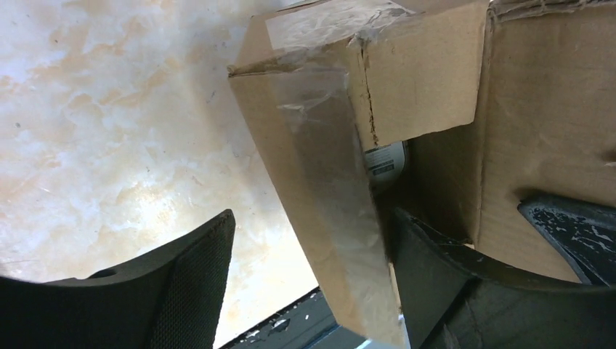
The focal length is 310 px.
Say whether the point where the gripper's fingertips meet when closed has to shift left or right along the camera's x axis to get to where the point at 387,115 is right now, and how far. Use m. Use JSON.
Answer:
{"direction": "right", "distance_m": 0.030}

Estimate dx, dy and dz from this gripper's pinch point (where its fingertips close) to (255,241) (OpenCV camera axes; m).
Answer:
(-0.055, 0.045, 0.151)

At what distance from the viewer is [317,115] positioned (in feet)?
0.404

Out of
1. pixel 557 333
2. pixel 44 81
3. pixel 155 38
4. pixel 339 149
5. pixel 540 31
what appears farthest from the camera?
pixel 155 38

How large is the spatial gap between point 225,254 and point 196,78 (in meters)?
0.161

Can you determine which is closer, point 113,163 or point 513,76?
point 513,76

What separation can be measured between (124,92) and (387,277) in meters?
0.209

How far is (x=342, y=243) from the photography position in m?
0.148

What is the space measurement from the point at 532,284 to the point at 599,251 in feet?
0.274

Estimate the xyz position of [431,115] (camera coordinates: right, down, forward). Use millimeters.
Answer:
(48, -24, 127)

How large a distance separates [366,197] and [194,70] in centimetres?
17.7

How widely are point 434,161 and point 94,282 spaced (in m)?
0.160

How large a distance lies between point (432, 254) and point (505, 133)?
0.064 meters

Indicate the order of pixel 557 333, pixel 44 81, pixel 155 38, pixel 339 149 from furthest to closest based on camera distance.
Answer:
1. pixel 155 38
2. pixel 44 81
3. pixel 339 149
4. pixel 557 333

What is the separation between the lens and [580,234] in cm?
11.8

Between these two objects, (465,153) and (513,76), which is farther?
(465,153)

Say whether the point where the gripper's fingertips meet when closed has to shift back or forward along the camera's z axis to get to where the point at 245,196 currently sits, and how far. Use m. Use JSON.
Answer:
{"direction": "forward", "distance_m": 0.134}

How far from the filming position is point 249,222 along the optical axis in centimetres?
29.2

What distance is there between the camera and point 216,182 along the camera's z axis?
0.874ft

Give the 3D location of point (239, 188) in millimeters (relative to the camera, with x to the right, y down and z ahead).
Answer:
(-66, 13, 279)

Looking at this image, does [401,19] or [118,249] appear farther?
[118,249]

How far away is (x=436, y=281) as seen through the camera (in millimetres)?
92

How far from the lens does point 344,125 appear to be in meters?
0.125

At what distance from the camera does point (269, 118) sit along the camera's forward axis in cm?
12.3

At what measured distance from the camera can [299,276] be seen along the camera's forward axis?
33.9 cm

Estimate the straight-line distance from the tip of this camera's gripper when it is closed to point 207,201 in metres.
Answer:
0.148

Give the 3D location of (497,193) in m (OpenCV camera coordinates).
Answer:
(0.083, 0.008, 0.140)
